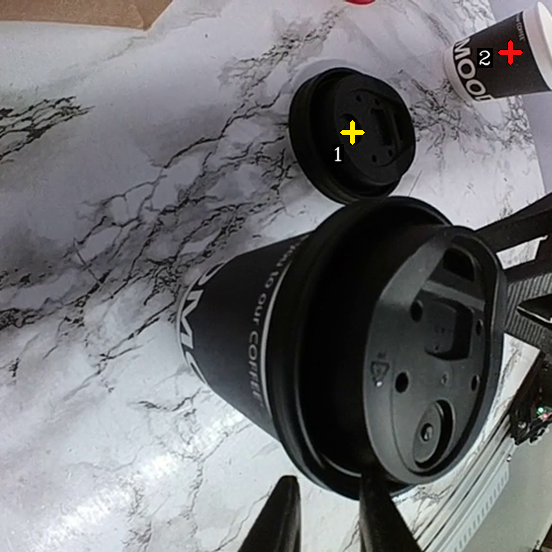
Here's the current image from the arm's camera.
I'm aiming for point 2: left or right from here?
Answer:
right
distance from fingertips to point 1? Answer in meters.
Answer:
approximately 0.189 metres
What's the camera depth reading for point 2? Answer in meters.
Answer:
approximately 0.273 metres
